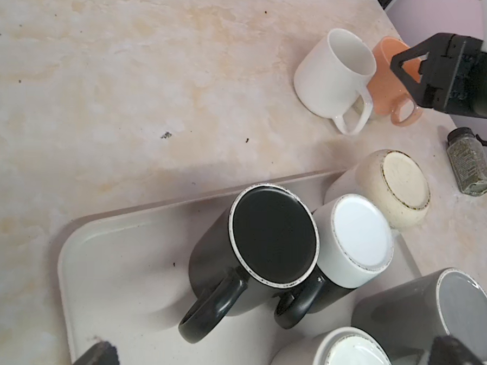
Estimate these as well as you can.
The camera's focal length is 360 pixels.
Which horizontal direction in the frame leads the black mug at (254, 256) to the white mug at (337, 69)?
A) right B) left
A) right
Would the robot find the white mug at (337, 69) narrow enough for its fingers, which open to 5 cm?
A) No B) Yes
A) No
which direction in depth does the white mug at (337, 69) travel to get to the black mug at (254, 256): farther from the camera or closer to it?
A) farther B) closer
B) closer
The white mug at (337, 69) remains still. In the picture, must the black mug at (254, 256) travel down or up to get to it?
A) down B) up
B) up
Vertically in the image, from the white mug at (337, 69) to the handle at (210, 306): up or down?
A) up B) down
B) down
